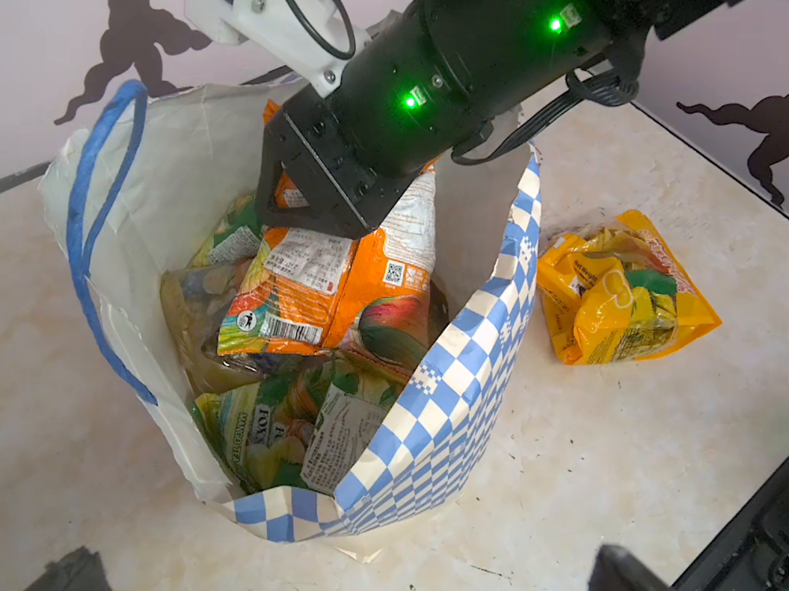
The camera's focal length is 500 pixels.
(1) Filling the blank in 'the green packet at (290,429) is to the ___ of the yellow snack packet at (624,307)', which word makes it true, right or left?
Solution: Left
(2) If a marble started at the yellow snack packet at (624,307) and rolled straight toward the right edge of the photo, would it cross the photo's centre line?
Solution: No
